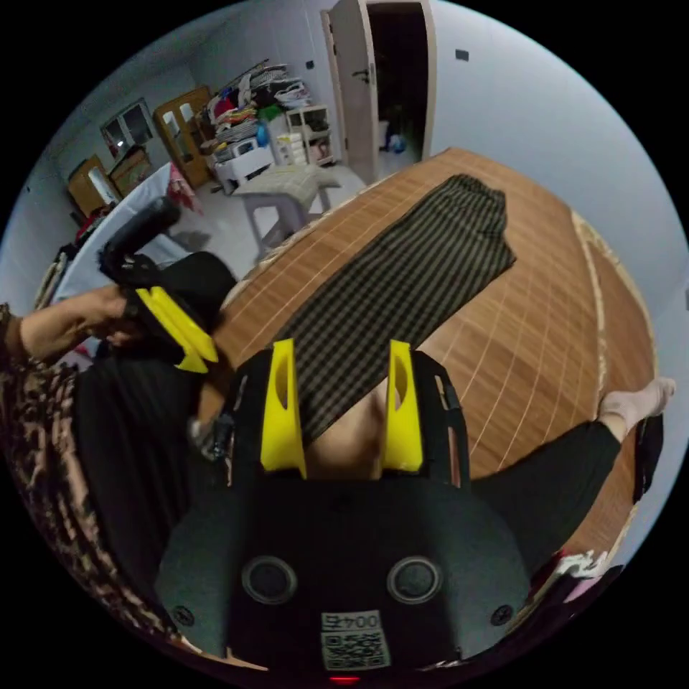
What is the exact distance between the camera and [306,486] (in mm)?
48

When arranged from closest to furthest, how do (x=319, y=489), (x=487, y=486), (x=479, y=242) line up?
(x=319, y=489)
(x=487, y=486)
(x=479, y=242)

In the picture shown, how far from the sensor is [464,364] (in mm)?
302

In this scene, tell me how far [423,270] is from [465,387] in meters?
0.23

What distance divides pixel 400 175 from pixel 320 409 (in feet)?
2.62

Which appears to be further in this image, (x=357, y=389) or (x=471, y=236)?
(x=471, y=236)

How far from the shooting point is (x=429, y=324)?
1.077 ft

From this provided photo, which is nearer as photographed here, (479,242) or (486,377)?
(486,377)

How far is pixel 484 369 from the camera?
29.6 cm

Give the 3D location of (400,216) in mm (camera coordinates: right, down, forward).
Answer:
(144, -349, 446)

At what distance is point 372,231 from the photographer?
1.406ft

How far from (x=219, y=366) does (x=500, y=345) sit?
526 millimetres

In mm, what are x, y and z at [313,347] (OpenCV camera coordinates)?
(-52, -6, 330)

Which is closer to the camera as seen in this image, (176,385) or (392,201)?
(176,385)

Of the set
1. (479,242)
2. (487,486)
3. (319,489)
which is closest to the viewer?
(319,489)

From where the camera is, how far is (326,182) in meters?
0.83

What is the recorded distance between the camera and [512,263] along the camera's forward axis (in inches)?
14.26

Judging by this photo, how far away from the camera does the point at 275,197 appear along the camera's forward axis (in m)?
0.71

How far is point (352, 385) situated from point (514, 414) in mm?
290

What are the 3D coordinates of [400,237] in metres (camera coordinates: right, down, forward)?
(0.123, -0.250, 0.397)

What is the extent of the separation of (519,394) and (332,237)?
506 mm

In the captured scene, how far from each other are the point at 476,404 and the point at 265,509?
337mm

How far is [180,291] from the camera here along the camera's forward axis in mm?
318
